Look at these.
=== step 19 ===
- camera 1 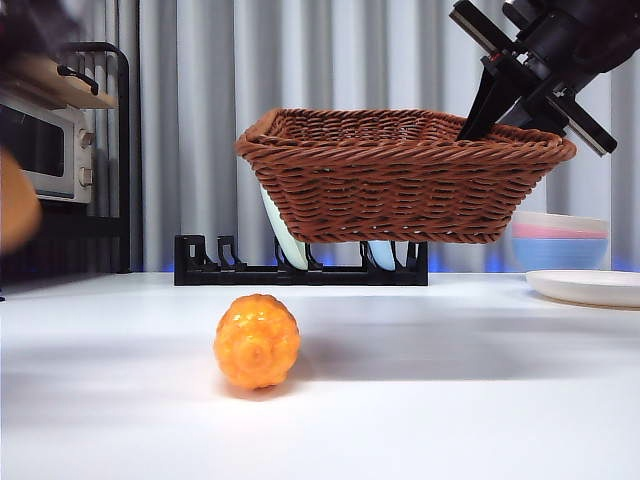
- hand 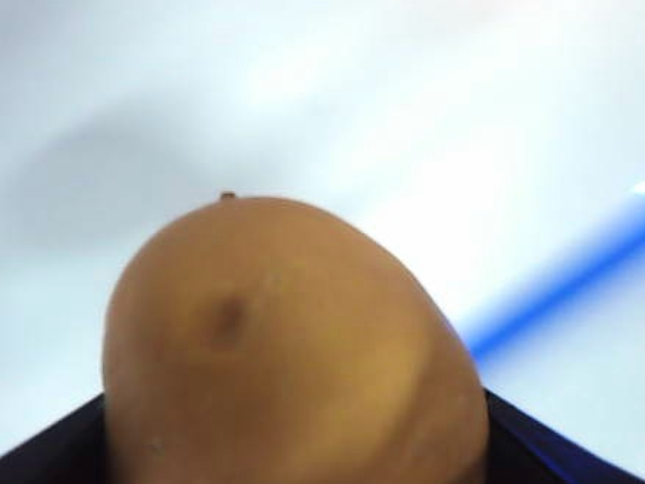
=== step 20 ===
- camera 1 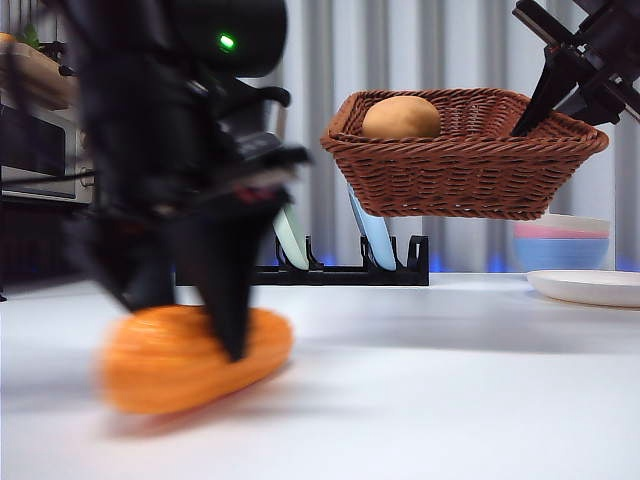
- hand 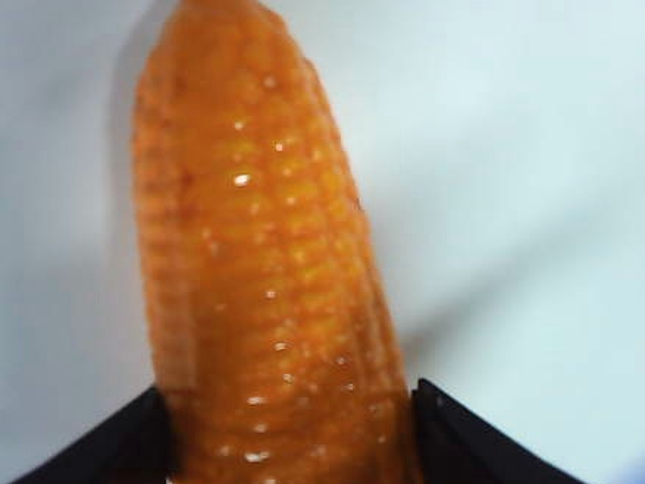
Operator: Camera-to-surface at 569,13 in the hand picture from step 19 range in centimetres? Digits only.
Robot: 22.1
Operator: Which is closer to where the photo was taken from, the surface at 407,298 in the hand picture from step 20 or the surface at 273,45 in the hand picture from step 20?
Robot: surface at 273,45 in the hand picture from step 20
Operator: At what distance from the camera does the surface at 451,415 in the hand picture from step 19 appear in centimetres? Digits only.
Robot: 10.1
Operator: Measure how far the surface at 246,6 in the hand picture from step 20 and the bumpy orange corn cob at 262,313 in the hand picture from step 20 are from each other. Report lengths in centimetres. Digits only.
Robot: 5.2
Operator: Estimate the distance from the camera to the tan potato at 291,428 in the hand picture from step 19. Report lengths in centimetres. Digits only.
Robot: 8.6
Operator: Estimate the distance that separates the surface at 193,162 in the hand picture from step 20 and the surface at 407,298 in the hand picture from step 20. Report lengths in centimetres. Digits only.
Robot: 7.5
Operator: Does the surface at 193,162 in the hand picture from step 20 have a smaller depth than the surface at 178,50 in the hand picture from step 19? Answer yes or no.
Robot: yes
